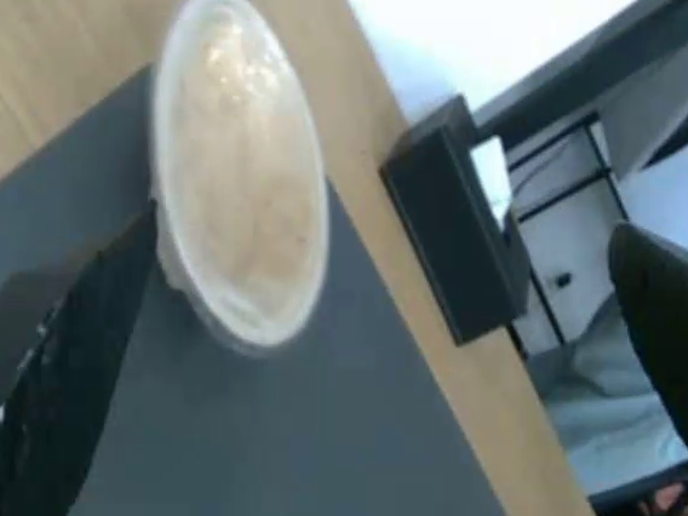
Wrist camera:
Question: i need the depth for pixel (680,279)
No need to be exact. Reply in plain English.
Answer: Roughly 10 cm.

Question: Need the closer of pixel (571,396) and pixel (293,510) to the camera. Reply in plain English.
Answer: Pixel (293,510), by the look of it.

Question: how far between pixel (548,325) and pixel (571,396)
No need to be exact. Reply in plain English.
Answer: It's about 166 cm.

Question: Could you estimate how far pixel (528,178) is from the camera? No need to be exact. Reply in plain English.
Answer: Depth: 284 cm.

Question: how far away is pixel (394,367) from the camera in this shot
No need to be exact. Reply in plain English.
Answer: The camera is 58 cm from pixel (394,367).

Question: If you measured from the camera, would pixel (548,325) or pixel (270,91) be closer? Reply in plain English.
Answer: It's pixel (270,91).

